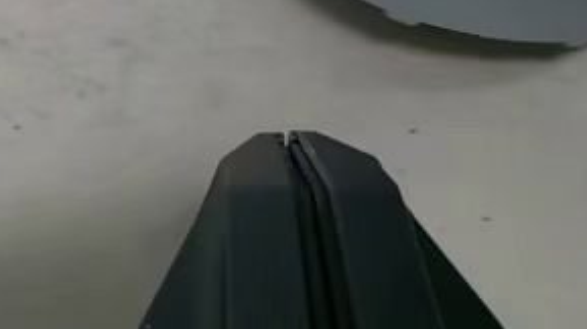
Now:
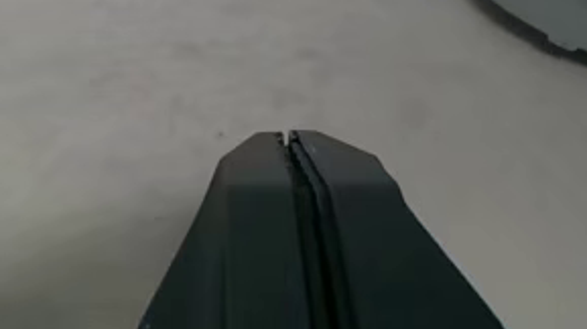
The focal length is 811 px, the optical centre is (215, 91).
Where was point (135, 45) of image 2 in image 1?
out of view
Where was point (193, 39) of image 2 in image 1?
[4, 31]
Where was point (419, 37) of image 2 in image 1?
[233, 24]
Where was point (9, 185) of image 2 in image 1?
out of view
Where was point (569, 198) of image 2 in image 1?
hidden
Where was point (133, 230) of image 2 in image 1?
out of view
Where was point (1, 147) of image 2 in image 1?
out of view
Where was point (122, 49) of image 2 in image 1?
out of view
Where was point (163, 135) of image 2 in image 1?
out of view
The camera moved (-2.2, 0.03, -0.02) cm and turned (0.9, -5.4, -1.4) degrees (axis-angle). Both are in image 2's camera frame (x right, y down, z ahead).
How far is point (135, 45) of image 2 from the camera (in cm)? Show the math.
Same point in image 1: out of view, so can't triangulate
Depth by eye: about 16.5 cm
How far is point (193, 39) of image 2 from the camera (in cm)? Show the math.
Same point in image 1: (4, 31)
Lens distortion: small
With the camera's turn undone = (4, 31) rotated by (-0.9, 5.4, 1.4) degrees = (85, 41)
Disparity in x = 85 - 193 = -108 px
Pixels from centre = 85 - 215 = -130 px
Depth = (focal length * move right - pixels from centre * move ahead) / disparity = (811 * (-2.2) - (-130) * (-0.02)) / (-108) = (-1784.2 - 2.6) / (-108) = -1786.8 / (-108) = 16.5 cm
